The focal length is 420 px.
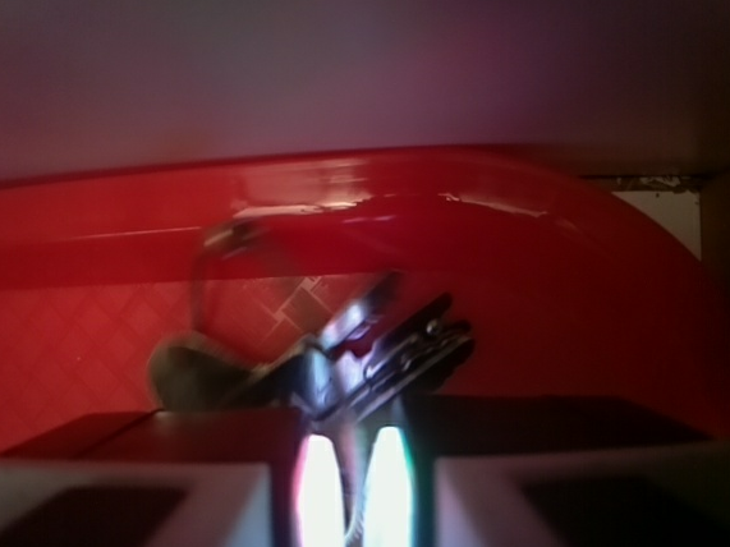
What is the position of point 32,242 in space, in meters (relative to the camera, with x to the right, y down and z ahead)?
(-0.070, -0.007, 0.081)

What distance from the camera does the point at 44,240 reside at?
8.1 centimetres

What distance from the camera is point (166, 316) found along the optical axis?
83mm

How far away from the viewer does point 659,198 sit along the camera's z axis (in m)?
0.078

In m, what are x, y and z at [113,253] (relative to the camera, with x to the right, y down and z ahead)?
(-0.051, -0.004, 0.082)

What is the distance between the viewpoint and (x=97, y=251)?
8.1 cm

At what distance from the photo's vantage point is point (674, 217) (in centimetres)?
7.8

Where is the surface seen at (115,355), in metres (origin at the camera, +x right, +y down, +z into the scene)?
(-0.051, 0.017, 0.082)

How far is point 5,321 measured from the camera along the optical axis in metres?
0.083

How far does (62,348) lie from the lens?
0.270ft

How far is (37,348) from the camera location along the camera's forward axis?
0.271ft

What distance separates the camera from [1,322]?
83 mm
